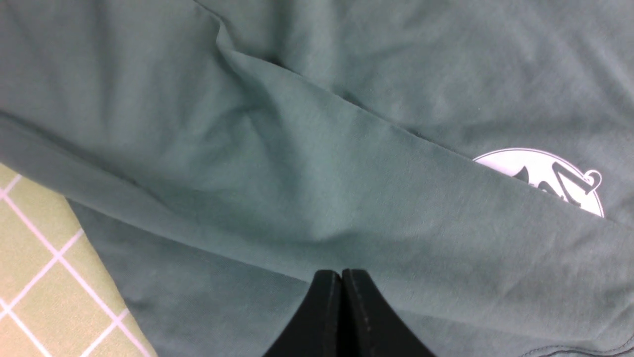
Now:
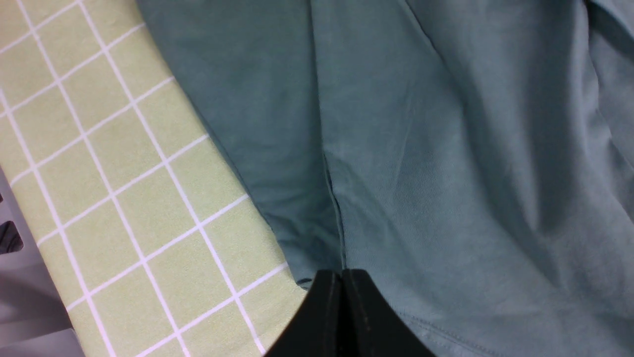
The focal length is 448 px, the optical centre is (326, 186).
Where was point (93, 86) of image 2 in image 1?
out of view
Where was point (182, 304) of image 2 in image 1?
[61, 344]
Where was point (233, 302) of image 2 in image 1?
[115, 328]
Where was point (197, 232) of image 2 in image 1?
[58, 262]
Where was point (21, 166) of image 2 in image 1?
out of view
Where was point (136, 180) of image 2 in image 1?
out of view
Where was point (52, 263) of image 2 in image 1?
out of view
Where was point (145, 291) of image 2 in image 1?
[19, 341]
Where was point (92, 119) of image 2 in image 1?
out of view
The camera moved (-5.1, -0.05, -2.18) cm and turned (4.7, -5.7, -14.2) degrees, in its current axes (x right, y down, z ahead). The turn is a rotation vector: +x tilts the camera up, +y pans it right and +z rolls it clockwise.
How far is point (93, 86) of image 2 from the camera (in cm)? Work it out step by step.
Same point in image 1: out of view, so can't triangulate
Estimated depth ~ 32.4 cm
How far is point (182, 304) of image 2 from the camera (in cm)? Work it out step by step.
Same point in image 1: (61, 344)
Lens distortion: small
Without the rotation = (61, 344) rotated by (-4.7, 5.7, 14.2) degrees = (78, 313)
Parallax in x = 78 - 182 = -104 px
Pixels from centre = 78 - 326 = -248 px
Depth = (focal length * move right - pixels from centre * move ahead) / parallax = (448 * (-5.1) - (-248) * (-2.18)) / (-104) = (-2284.8 - 540.64) / (-104) = -2825.44 / (-104) = 27.2 cm
